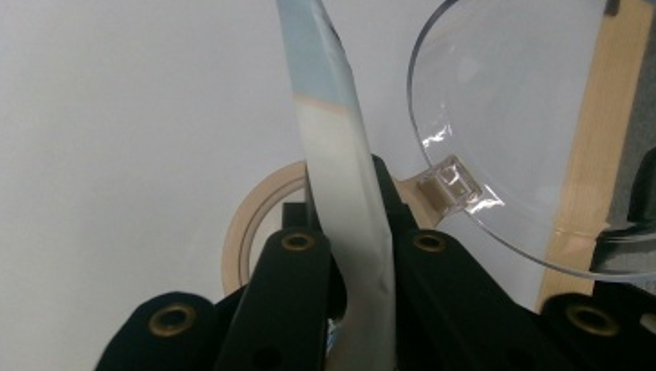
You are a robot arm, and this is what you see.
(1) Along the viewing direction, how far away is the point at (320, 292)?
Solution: 6.5 cm
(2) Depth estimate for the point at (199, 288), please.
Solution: 22.3 cm
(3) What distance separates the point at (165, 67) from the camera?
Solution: 24.6 cm
